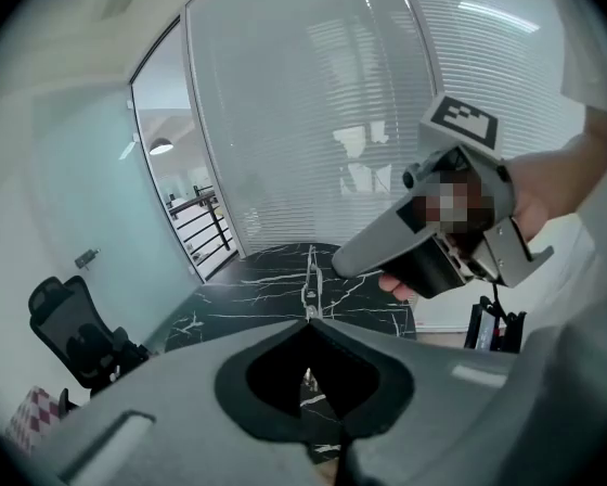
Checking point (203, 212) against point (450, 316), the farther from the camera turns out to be point (203, 212).
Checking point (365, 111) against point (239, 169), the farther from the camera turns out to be point (239, 169).
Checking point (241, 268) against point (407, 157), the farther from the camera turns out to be point (241, 268).
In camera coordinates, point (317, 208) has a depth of 753 mm.
